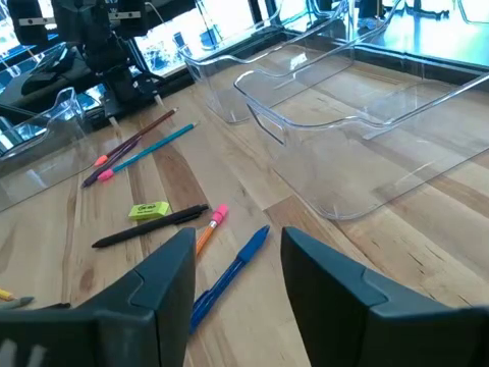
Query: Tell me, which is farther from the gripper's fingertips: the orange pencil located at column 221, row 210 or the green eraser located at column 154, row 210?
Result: green eraser
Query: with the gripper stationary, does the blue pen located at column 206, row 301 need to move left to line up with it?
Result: No.
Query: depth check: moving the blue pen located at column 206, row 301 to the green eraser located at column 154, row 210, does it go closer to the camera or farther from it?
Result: farther
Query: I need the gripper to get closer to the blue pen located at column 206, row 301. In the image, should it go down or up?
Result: down
